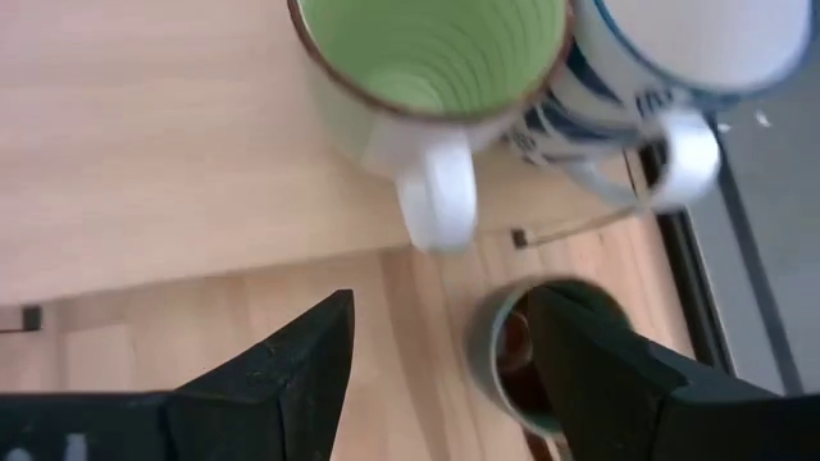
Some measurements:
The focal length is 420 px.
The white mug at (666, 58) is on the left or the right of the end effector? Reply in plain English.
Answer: With respect to the fingers, the white mug at (666, 58) is located on the right.
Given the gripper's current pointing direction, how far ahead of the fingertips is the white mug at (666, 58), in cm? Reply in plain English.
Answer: The forward offset of the white mug at (666, 58) from the gripper's fingertips along the approach axis is 4.4 cm.
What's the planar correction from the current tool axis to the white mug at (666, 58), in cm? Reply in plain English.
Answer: The alignment correction needed for the white mug at (666, 58) in the tool frame is 7.1 cm right and 6.2 cm up.
